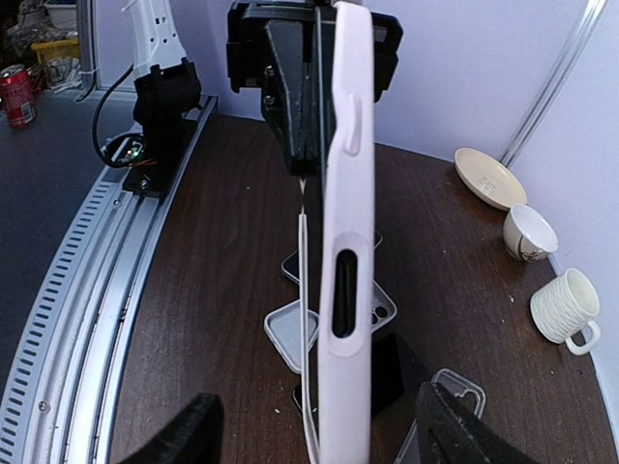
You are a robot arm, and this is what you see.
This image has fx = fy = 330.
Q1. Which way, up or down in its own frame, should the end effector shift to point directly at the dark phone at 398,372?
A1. down

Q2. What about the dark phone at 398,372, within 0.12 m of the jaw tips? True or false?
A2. false

